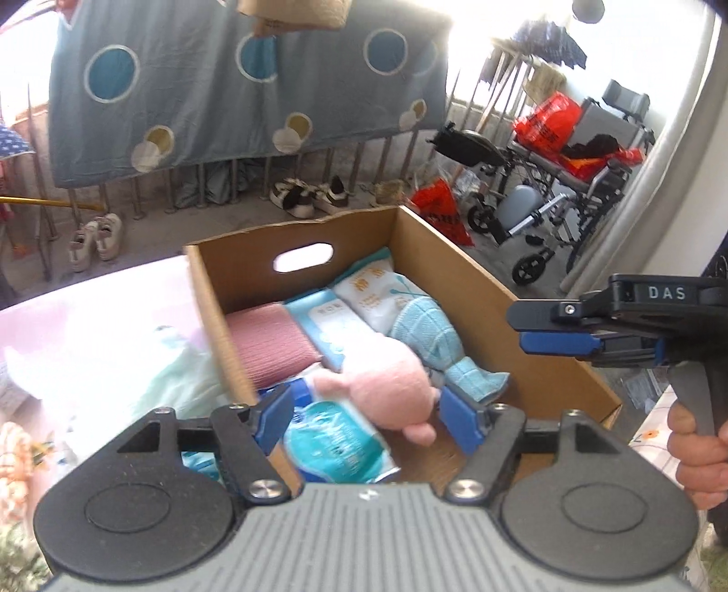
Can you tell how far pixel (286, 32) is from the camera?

819 mm

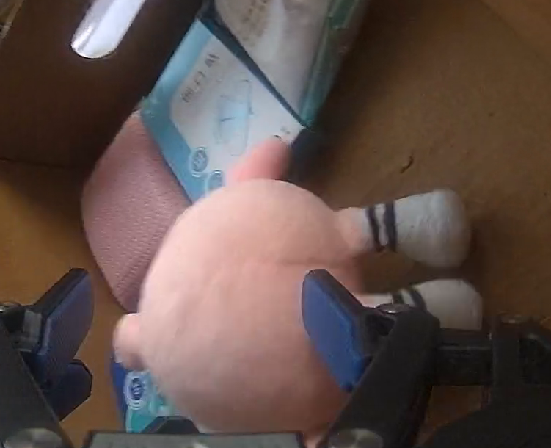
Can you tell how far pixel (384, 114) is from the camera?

230 mm

